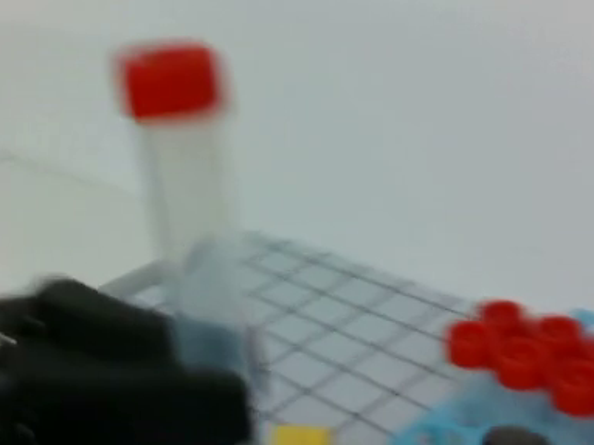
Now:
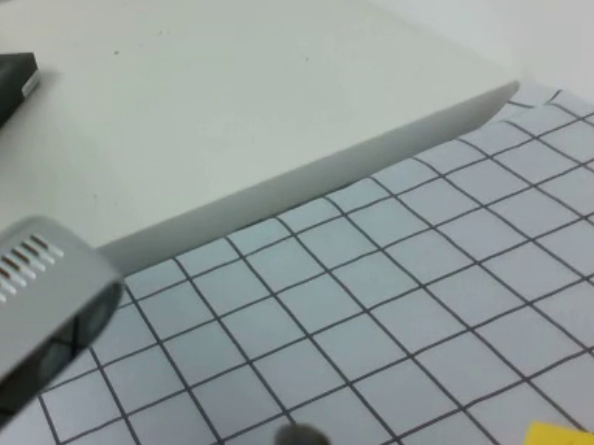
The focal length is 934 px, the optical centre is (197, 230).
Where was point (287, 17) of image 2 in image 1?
[39, 198]
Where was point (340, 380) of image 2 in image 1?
hidden
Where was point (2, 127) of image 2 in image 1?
out of view
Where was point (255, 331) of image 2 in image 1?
hidden
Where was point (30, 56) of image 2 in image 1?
out of view
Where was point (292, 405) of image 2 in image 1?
out of view
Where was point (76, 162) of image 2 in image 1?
out of view
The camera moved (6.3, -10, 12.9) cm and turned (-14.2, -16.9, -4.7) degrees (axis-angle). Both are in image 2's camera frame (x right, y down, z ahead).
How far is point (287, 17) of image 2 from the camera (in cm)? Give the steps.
In image 1: (39, 198)
Lens distortion: small
With the camera's turn undone = (39, 198) rotated by (14.2, 16.9, 4.7) degrees = (330, -43)
Disparity in y = -43 - 17 = -60 px
Pixels from centre = -43 - 230 = -273 px
Depth = (focal length * move down - pixels from centre * move ahead) / disparity = (934 * (-10) - (-273) * 12.9) / (-60) = (-9340 - (-3521.7)) / (-60) = -5818.3 / (-60) = 97.0 cm
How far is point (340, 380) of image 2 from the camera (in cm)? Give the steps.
In image 1: hidden, so can't triangulate
Depth by eye ≈ 53.7 cm
